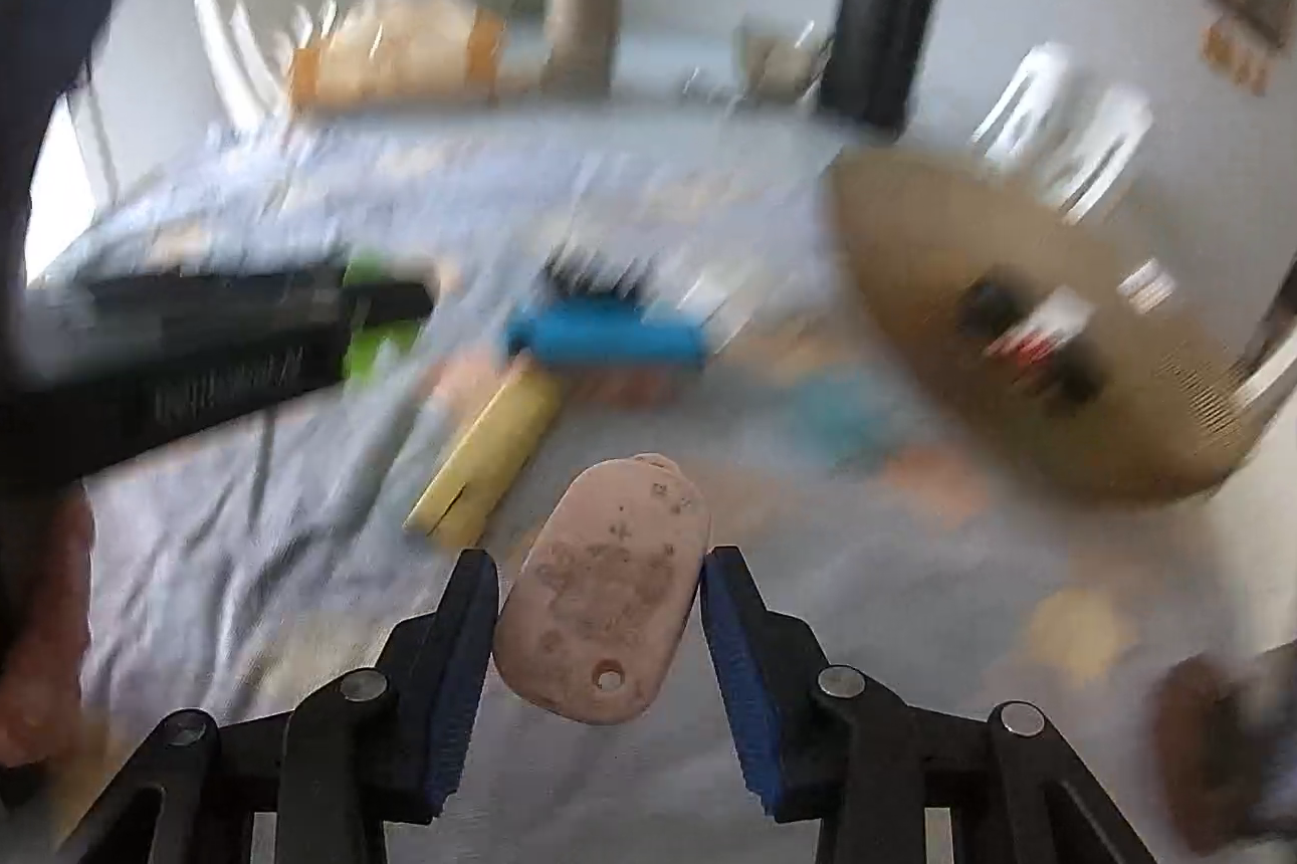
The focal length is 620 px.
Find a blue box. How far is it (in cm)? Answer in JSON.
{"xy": [607, 334], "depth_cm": 22.8}
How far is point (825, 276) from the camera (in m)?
0.331
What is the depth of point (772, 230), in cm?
36.3
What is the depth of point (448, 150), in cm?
41.5
